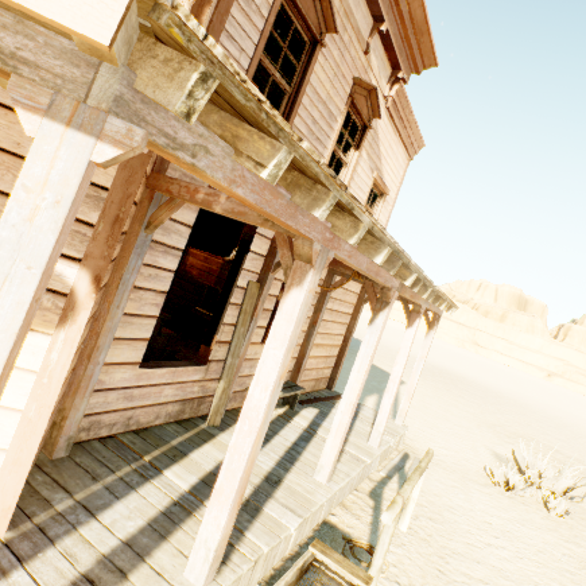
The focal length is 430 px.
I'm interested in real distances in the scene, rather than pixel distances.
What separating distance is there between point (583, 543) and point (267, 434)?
6441 mm

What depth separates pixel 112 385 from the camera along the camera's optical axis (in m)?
4.66

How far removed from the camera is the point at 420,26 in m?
7.34

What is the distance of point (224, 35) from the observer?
13.8ft

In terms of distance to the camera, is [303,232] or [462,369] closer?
[303,232]

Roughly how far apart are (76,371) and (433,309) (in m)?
6.69

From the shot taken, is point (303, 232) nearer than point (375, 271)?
Yes

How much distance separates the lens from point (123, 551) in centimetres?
339

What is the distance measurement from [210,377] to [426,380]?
18.9 meters

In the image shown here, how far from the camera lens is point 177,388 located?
5655 millimetres

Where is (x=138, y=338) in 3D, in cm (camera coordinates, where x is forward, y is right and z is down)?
(473, -167, 47)

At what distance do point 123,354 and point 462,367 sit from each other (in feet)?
143

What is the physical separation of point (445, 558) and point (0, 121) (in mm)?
6805

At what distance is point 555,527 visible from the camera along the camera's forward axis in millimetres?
8688

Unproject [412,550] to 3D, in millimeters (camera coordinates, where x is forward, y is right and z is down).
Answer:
(5888, 1528, 3238)

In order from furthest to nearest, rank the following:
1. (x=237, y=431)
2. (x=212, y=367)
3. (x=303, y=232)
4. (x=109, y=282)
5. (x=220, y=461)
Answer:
(x=212, y=367)
(x=220, y=461)
(x=109, y=282)
(x=237, y=431)
(x=303, y=232)

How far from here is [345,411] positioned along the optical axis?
5673mm

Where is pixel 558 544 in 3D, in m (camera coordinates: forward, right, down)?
(7.89, 4.53, 4.25)

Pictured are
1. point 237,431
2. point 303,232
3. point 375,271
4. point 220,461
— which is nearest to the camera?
point 303,232

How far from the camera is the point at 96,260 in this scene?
2976mm

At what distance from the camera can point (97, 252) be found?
2.97 metres

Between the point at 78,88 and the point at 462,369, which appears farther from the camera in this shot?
the point at 462,369

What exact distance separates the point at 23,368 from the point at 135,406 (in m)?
2.25
